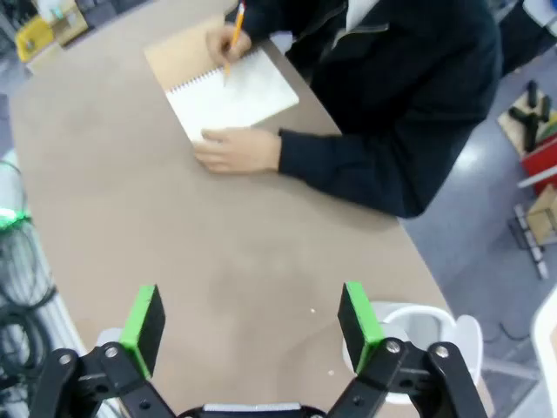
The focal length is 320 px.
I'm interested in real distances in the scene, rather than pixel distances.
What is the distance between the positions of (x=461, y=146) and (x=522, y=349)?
178.9 cm

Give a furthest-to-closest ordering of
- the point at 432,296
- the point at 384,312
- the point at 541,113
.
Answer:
1. the point at 541,113
2. the point at 432,296
3. the point at 384,312

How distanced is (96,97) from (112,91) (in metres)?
0.039

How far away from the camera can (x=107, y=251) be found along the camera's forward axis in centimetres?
48.9

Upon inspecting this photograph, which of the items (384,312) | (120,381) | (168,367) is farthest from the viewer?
(168,367)

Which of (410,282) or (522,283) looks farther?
(522,283)

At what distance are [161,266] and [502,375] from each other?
189.7cm

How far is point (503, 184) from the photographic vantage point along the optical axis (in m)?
1.575

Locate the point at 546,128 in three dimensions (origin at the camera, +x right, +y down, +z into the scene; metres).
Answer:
(1.924, -0.634, 1.616)

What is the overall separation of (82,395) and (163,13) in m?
0.758

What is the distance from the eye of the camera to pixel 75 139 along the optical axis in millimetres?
520

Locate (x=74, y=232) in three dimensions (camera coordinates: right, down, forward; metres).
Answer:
(-0.369, 0.028, 0.489)

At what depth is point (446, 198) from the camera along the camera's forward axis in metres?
1.522

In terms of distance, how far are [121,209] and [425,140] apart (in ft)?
1.662

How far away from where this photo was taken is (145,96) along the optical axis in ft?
1.790

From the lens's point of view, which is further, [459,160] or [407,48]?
[459,160]

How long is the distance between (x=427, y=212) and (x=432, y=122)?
121.6 cm

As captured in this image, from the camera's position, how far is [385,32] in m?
0.416

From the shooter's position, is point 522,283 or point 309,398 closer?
point 309,398

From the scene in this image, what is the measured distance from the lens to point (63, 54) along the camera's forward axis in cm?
55.3

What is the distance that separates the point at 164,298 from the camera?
0.482 metres

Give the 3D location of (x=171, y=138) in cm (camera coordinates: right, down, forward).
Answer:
(-19.3, -13.9, 53.3)

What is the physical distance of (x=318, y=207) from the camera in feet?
1.730
